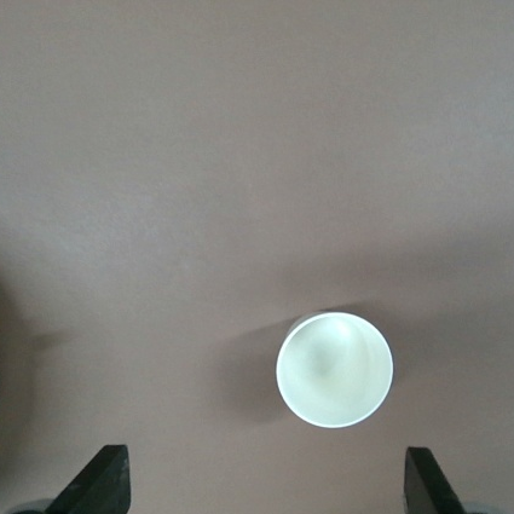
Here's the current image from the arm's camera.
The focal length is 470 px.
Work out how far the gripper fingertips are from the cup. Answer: It's 22.5 centimetres.
